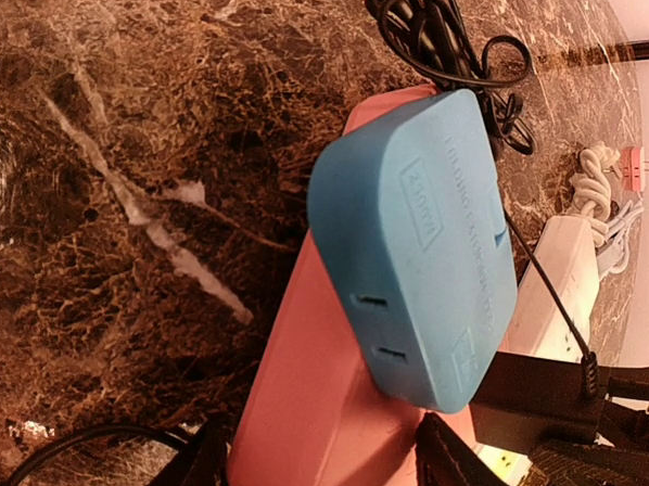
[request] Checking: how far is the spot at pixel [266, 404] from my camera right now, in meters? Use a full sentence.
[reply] The spot at pixel [266, 404] appears at a camera distance of 0.08 metres.
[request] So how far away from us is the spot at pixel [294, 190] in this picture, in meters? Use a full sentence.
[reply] The range from the camera to the spot at pixel [294, 190] is 0.11 metres.
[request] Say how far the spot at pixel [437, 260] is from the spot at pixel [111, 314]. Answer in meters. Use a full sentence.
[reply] Measured in 3D, the distance from the spot at pixel [437, 260] to the spot at pixel [111, 314] is 0.08 metres.
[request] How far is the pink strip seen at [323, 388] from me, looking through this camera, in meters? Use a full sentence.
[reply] From the viewpoint of this photo, the pink strip seen at [323, 388] is 0.07 metres away.
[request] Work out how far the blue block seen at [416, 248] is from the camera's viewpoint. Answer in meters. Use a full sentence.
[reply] The estimated depth of the blue block seen at [416, 248] from the camera is 0.06 metres.
